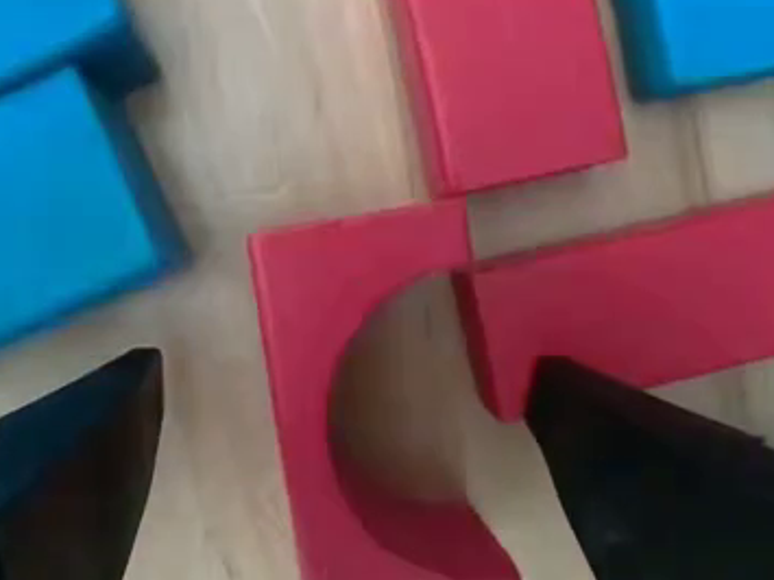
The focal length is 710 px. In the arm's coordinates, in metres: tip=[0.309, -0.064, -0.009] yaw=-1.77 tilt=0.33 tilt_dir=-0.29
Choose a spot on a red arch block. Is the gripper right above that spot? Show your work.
Red arch block: at (301, 391)
Spot straight below the gripper: (360, 384)
Gap right in the picture ≈ -0.010 m
Gap up in the picture ≈ 0.003 m
Picture right, in the arm's axes = (cos(yaw), sin(yaw)) = (cos(-1.77), sin(-1.77)) = (-0.198, -0.980)
Picture up, in the arm's axes = (-sin(yaw), cos(yaw)) = (0.980, -0.198)
Move = gap right × picture right + gap up × picture up = -0.010 × (-0.198, -0.980) + 0.003 × (0.980, -0.198) = (0.005, 0.009) m
New position = tip + move = (0.309, -0.064) + (0.005, 0.009) = (0.314, -0.055) m
Distance to move = √(0.005² + 0.009²) = 0.010 m
Lined up (within 0.02 m)? 0.010 < 0.02, so yes
